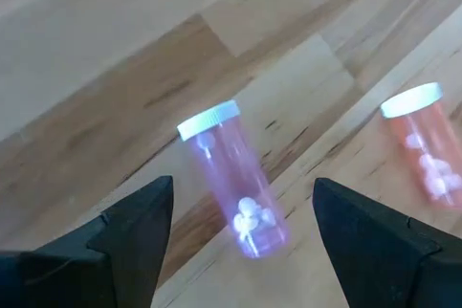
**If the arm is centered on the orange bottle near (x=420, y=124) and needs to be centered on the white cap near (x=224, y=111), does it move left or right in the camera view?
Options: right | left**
left

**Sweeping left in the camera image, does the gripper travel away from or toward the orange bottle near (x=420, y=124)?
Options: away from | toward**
away from

